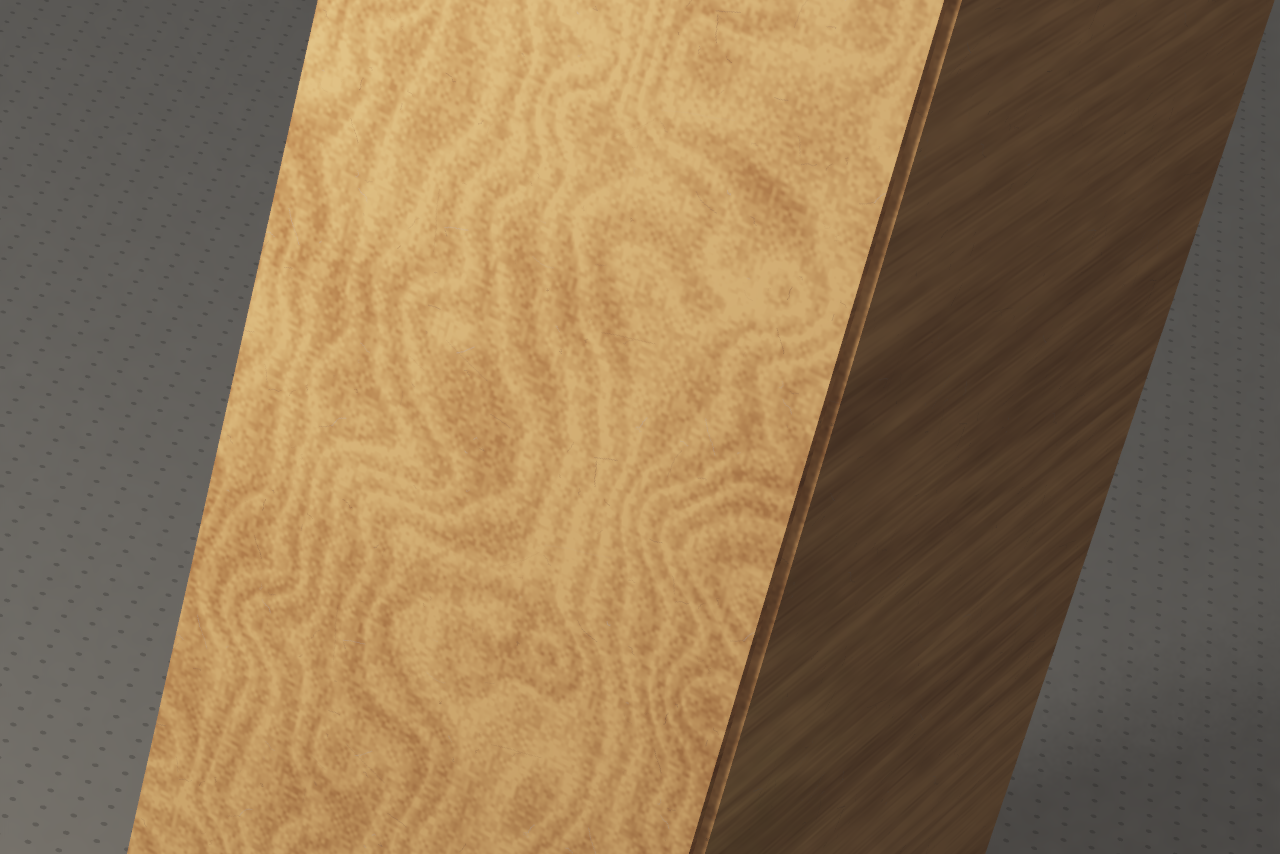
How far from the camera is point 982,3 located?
1.194 meters

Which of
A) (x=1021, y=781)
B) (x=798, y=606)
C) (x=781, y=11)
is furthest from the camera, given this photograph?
(x=1021, y=781)

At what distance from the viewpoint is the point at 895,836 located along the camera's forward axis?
149.2 centimetres

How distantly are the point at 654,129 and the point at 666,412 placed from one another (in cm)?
8.3

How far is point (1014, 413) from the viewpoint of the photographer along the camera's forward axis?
139.3 cm

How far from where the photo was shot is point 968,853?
1588 mm

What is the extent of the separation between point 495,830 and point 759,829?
0.260 ft

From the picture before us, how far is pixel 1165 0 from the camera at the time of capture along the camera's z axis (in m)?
1.339

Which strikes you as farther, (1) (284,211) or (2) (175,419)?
(2) (175,419)

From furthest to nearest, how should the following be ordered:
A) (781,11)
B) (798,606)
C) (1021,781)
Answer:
(1021,781), (798,606), (781,11)

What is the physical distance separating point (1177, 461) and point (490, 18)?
995 millimetres

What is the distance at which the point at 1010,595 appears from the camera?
1.484 m

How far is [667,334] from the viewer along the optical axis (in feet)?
4.121

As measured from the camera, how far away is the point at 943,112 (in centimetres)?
120.6

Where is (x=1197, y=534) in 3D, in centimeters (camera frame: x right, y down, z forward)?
(26.4, 5.1, 213.1)

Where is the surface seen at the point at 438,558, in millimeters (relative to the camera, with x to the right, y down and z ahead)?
(-59, 39, 1323)

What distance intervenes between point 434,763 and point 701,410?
0.524 ft

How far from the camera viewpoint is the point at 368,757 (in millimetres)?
1361

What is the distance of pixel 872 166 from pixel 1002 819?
71.9cm

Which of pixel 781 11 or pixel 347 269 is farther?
pixel 347 269

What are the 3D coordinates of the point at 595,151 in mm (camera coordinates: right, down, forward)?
(-12, -76, 1248)
